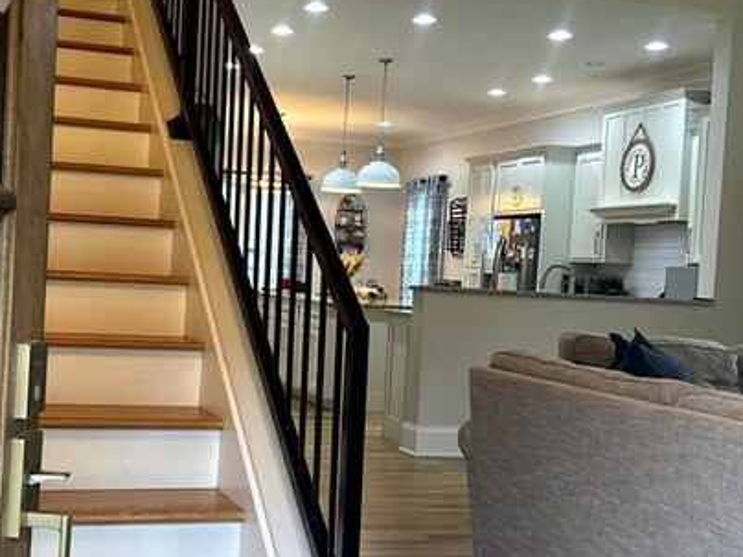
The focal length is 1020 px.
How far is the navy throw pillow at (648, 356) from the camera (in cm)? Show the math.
Opposite edges: (611, 366), (688, 374)
True size ≈ 27.9 cm
Apparent size = √((688 - 611)² + (374 - 366)²) = 77 px
Distance = focal length · true size / apparent size = 1020 · 27.9 / 77 = 369.6 cm
